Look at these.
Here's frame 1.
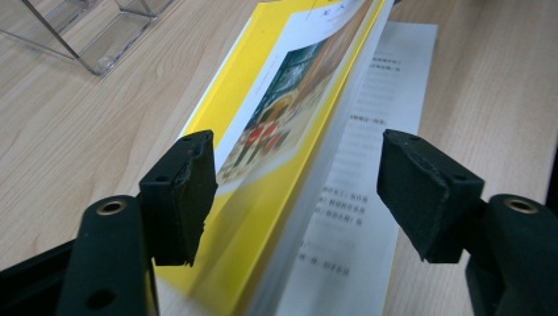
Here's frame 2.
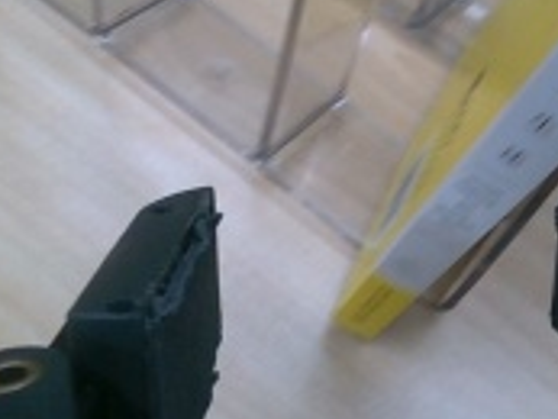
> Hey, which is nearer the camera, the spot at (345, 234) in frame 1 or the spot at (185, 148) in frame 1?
the spot at (185, 148) in frame 1
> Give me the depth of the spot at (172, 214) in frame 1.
about 7.4 cm
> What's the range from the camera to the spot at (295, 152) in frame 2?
about 25.1 cm
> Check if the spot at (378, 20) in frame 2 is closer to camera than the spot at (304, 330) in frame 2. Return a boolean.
false
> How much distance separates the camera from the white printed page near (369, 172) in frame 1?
about 17.2 cm
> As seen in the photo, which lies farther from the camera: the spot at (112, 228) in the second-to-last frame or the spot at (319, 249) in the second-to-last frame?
the spot at (319, 249) in the second-to-last frame
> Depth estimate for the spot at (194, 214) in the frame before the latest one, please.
about 8.3 cm
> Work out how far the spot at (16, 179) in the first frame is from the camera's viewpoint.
about 21.0 cm
